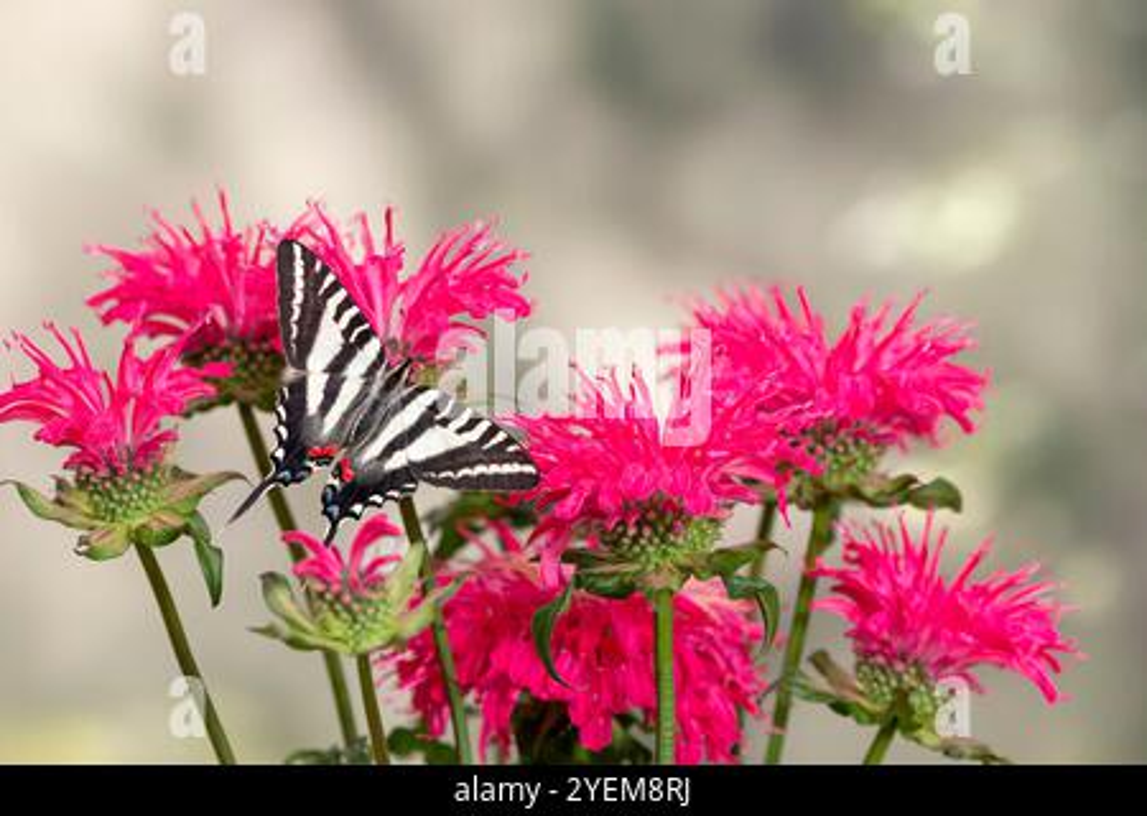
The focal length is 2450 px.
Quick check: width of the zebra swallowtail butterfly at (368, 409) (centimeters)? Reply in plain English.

A gripper closing on the zebra swallowtail butterfly at (368, 409) needs an opening of about 7.1cm.

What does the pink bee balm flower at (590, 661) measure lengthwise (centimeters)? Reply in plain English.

From one end to the other, the pink bee balm flower at (590, 661) is roughly 9.0cm.

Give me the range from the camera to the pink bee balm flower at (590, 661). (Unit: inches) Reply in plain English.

The distance between the lens and the pink bee balm flower at (590, 661) is 22.5in.

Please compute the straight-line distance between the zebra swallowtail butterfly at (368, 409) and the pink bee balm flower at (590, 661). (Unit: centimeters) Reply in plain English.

A string stretched from the zebra swallowtail butterfly at (368, 409) to the pink bee balm flower at (590, 661) would measure 8.2cm.

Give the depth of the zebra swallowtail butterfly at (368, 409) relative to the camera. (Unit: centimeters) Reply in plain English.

Relative to the camera, the zebra swallowtail butterfly at (368, 409) sits at a depth of 54.6cm.

